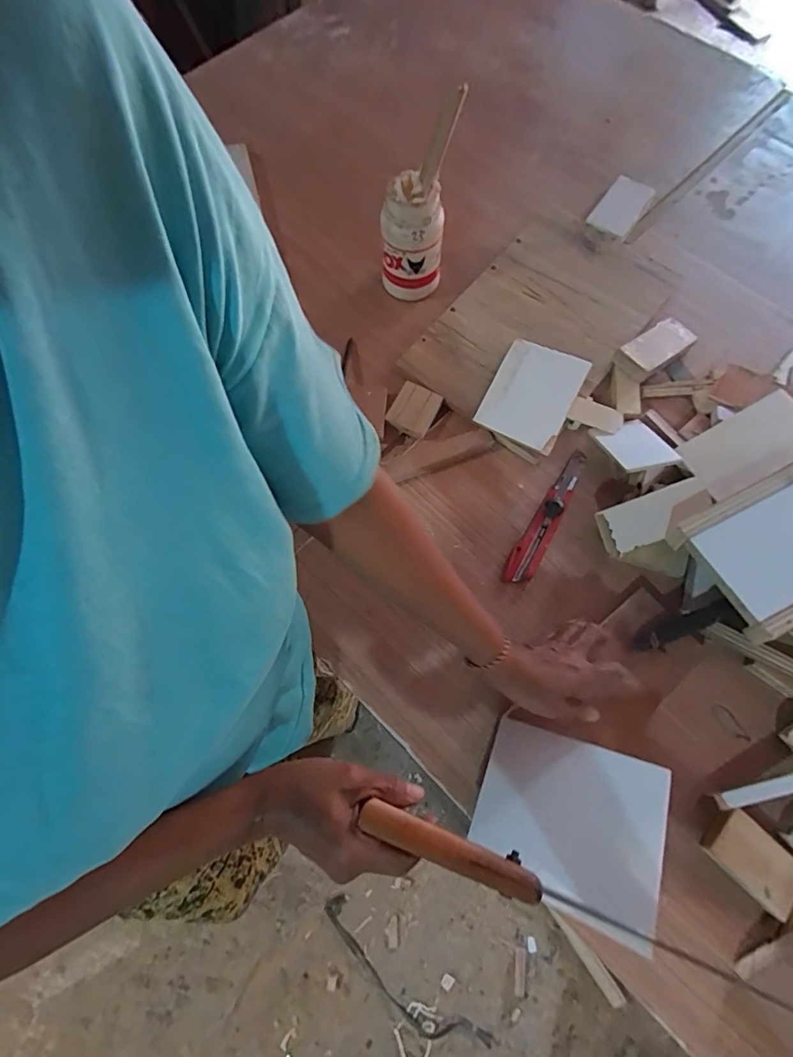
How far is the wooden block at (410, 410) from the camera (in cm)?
61.2
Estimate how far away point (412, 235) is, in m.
0.601
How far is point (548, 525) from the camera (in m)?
0.560
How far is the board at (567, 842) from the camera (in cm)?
41.6
